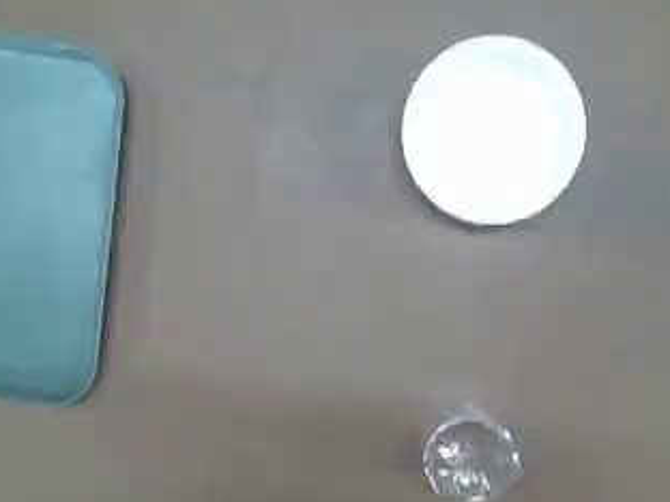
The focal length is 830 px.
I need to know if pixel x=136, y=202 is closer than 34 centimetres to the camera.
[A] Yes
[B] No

B

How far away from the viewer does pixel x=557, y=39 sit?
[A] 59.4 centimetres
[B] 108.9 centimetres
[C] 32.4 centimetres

A

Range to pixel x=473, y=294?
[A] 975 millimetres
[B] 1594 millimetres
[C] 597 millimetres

C

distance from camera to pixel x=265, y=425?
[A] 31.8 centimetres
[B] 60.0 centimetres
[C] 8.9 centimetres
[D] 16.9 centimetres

B

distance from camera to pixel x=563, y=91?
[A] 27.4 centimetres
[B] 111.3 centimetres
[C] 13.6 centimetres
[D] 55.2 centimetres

D

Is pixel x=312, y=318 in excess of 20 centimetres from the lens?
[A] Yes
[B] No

A

